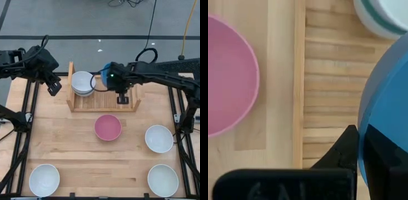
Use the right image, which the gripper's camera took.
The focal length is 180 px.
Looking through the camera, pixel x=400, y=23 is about 205mm away.
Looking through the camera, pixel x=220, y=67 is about 293mm away.
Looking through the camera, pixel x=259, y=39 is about 307mm away.
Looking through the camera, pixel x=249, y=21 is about 305mm away.
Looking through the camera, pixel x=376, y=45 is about 311mm away.
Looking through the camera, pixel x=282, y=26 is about 307mm away.
